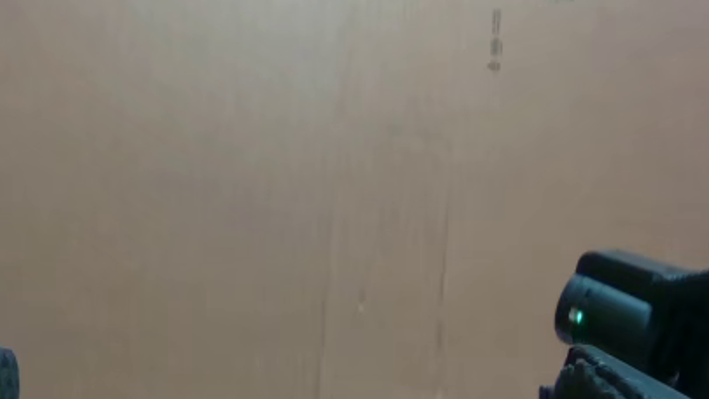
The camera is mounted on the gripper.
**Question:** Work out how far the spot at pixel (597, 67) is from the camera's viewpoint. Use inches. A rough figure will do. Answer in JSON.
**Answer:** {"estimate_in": 30}

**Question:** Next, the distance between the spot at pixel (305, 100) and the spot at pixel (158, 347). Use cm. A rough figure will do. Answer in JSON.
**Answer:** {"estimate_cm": 32}

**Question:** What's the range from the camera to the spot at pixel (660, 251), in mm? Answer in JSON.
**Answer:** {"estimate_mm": 778}

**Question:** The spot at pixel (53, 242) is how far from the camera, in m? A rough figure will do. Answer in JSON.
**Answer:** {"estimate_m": 0.58}

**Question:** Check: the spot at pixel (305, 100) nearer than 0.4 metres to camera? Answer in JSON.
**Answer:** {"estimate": false}

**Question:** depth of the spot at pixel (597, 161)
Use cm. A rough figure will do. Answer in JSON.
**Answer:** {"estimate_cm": 75}

